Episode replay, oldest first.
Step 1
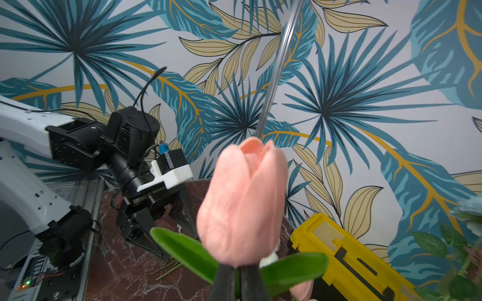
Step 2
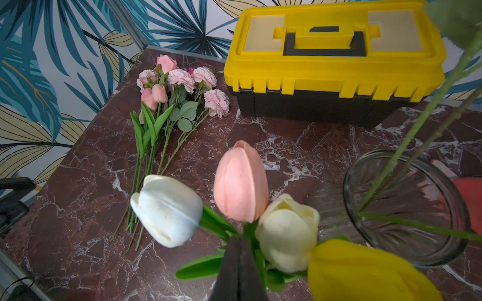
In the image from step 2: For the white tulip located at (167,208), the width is 3.9 cm.
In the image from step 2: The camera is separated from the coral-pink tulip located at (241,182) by 9.5 cm.
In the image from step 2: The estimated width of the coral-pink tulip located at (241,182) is 3.2 cm.
